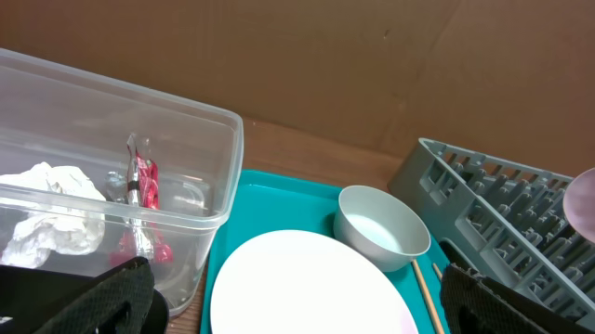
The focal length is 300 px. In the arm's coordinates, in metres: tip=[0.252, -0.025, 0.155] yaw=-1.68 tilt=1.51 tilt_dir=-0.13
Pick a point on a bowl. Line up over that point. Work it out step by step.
Bowl: at (378, 226)
Spot straight below the gripper: below the picture
Offset right in the picture ≈ 0.171 m
Offset up in the picture ≈ 0.252 m
Picture right, in the arm's axes = (cos(yaw), sin(yaw)) = (cos(-1.68), sin(-1.68)) = (-0.109, -0.994)
Picture up, in the arm's axes = (-sin(yaw), cos(yaw)) = (0.994, -0.109)
Move = offset right × picture right + offset up × picture up = 0.171 × (-0.109, -0.994) + 0.252 × (0.994, -0.109) = (0.232, -0.197) m
Target = tip + move = (0.252, -0.025) + (0.232, -0.197) = (0.484, -0.222) m
Distance to move = √(0.232² + (-0.197)²) = 0.304 m
Lined up before moving (within 0.02 m)? 0.304 ≥ 0.02, so no
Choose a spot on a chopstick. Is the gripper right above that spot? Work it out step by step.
Chopstick: at (434, 318)
Spot straight below the gripper: below the picture
Offset right in the picture ≈ 0.209 m
Offset up in the picture ≈ 0.130 m
Picture right, in the arm's axes = (cos(yaw), sin(yaw)) = (cos(-1.68), sin(-1.68)) = (-0.109, -0.994)
Picture up, in the arm's axes = (-sin(yaw), cos(yaw)) = (0.994, -0.109)
Move = offset right × picture right + offset up × picture up = 0.209 × (-0.109, -0.994) + 0.130 × (0.994, -0.109) = (0.106, -0.222) m
Target = tip + move = (0.252, -0.025) + (0.106, -0.222) = (0.358, -0.247) m
Distance to move = √(0.106² + (-0.222)²) = 0.246 m
Lined up (within 0.02 m)? 0.246 ≥ 0.02, so no
